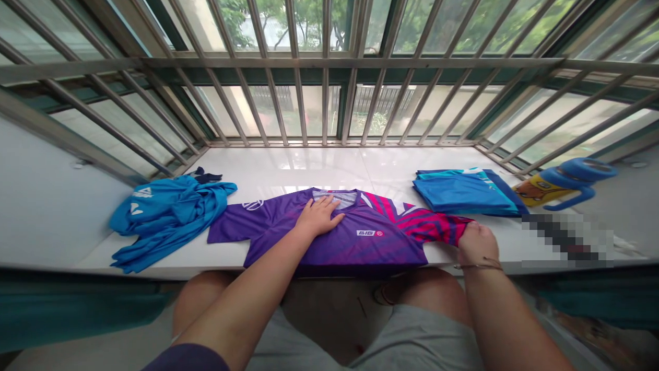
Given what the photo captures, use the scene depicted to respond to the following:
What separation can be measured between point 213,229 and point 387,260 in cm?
50.6

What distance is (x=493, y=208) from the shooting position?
50.4 cm

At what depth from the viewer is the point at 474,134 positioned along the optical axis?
0.892m

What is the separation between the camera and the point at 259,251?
1.447 feet

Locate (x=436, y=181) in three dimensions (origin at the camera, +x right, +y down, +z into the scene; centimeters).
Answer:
(37.1, -2.1, 58.0)

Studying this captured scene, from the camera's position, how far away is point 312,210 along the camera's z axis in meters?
0.498

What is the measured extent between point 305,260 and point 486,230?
1.518 ft

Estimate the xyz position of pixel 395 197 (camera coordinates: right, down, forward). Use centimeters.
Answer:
(23.9, 5.9, 60.1)

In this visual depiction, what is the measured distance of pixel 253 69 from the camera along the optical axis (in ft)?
1.787

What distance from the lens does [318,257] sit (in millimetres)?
435

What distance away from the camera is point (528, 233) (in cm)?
61.3

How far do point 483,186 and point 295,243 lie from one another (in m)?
0.620

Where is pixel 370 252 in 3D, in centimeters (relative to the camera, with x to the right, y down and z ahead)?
(10.8, 23.7, 45.0)

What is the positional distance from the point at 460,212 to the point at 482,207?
61mm

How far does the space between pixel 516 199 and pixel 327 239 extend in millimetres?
622

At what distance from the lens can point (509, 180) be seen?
28.33 inches

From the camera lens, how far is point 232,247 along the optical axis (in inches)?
17.61
